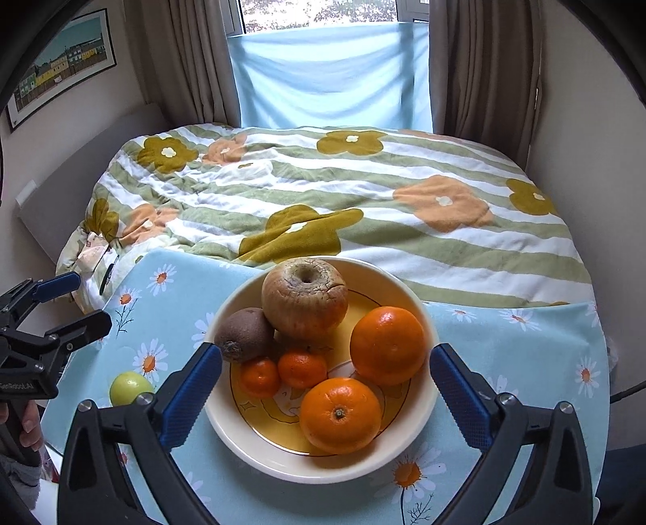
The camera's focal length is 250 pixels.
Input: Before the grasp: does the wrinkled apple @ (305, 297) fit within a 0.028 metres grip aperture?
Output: no
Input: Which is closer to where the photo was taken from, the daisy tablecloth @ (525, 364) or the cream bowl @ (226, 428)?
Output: That's the cream bowl.
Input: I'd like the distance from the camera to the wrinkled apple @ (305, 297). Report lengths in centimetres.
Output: I'd estimate 17.9 centimetres.
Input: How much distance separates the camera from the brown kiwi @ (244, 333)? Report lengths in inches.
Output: Somewhere near 7.1 inches.
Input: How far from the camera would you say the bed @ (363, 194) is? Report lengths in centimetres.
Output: It's 66.7 centimetres away.
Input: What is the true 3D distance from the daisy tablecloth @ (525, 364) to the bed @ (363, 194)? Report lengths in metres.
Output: My estimate is 0.591 metres.
